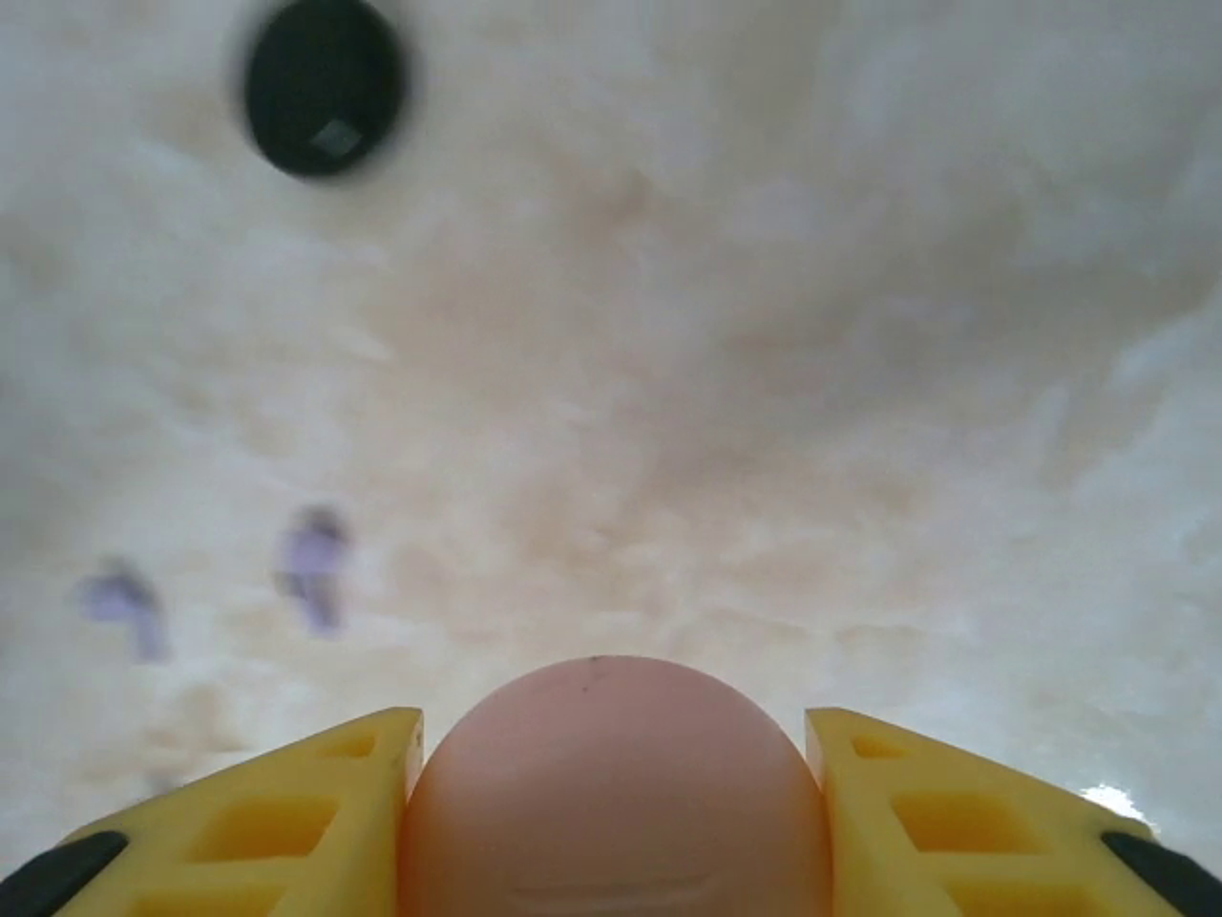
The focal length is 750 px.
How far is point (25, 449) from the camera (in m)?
0.266
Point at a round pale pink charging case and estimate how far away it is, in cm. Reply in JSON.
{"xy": [615, 793], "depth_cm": 7.2}
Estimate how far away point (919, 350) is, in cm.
16.3
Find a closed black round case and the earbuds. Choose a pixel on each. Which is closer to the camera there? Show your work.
Closed black round case: pixel (323, 85), depth ≈ 18.9 cm
Earbuds: pixel (121, 602), depth ≈ 24.4 cm
Comparison: 18.9 < 24.4
Answer: closed black round case
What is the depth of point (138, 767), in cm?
25.7
